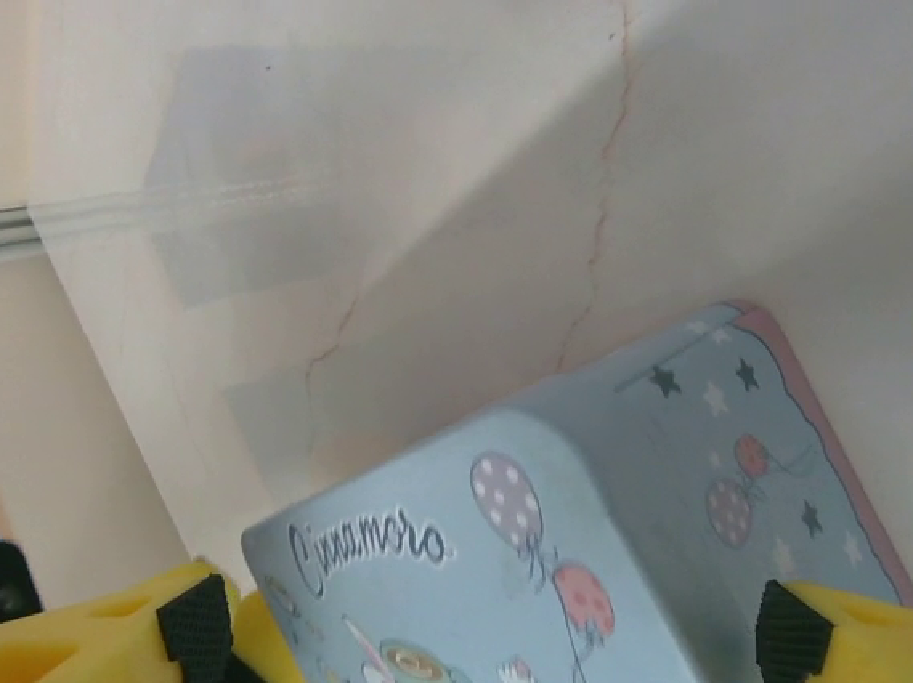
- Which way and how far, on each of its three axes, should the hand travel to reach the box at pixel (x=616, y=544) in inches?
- right 0.7 inches; up 0.5 inches; forward 0.0 inches
